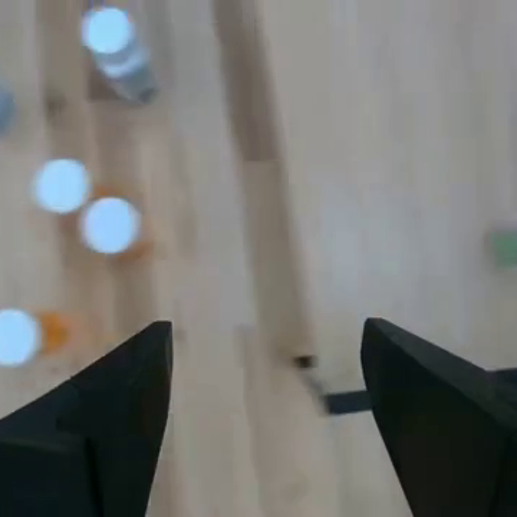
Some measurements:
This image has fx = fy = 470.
In terms of width, is the white cap @ column 109, row 227 larger than 8.5 centimeters? Write 1 for yes and 0 for no.
Answer: 0
Should the white cap @ column 109, row 227 go left or right if it is to be horizontally centred in this photo?
Answer: Right
